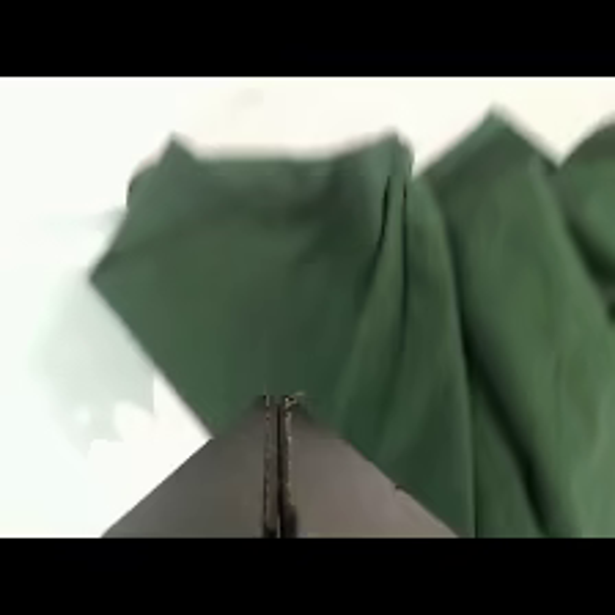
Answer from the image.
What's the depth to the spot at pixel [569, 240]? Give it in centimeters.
35.8cm
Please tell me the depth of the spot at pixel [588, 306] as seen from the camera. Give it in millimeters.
360mm
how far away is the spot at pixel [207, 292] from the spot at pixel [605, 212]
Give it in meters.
0.223m
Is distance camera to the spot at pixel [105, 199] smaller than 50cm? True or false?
True
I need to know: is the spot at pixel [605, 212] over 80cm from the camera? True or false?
False
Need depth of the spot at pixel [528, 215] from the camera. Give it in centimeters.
35.0cm
